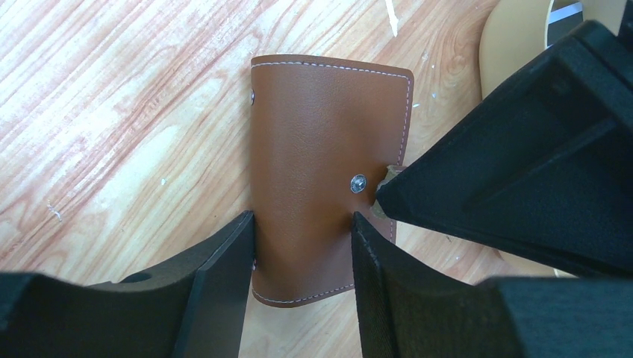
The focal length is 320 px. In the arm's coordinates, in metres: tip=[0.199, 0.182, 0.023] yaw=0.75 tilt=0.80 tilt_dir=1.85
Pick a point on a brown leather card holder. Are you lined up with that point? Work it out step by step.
Brown leather card holder: at (331, 119)
Where the gripper would land if lowered straight down: (300, 219)
Offset right in the picture ≈ 0.007 m
Offset up in the picture ≈ 0.046 m
Picture right, in the arm's axes = (cos(yaw), sin(yaw)) = (cos(0.75), sin(0.75)) = (0.732, 0.682)
Picture up, in the arm's axes = (-sin(yaw), cos(yaw)) = (-0.682, 0.732)
Move = offset right × picture right + offset up × picture up = 0.007 × (0.732, 0.682) + 0.046 × (-0.682, 0.732) = (-0.026, 0.038) m
Goal = tip + move = (0.199, 0.182) + (-0.026, 0.038) = (0.173, 0.220) m
Distance to move = √((-0.026)² + 0.038²) = 0.046 m
Lined up (within 0.02 m)? 0.046 ≥ 0.02, so no
